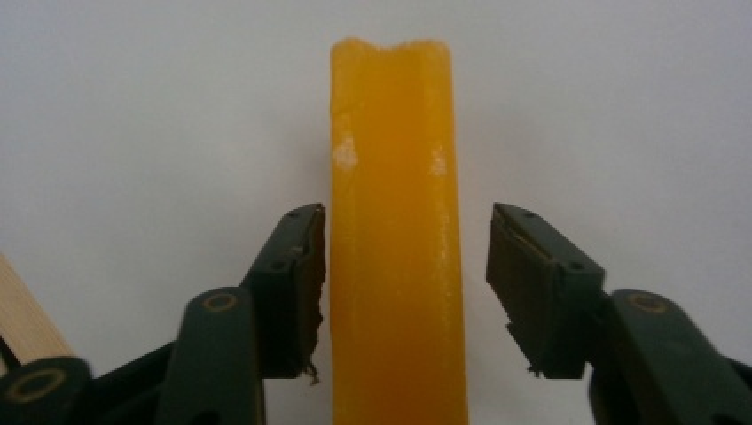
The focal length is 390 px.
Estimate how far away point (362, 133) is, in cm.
8.6
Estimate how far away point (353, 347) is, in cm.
8.0
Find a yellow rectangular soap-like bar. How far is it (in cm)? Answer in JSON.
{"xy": [398, 333], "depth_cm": 8.0}
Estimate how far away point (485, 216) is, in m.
0.15
